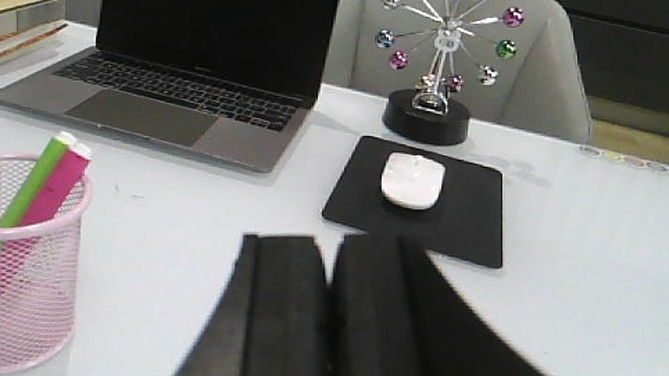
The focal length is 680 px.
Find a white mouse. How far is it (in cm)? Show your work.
Pixel: (410, 178)
Opposite edges: (382, 174), (441, 188)
Span in pixels = √((441 - 382)² + (188 - 174)²) = 61 px
True span ≈ 5.8 cm
Distance = focal length × true span / span in pixels = 680 × 5.8 / 61 = 64.7 cm
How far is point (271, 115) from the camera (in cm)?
77.8
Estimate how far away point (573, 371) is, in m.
0.482
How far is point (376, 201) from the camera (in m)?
0.653
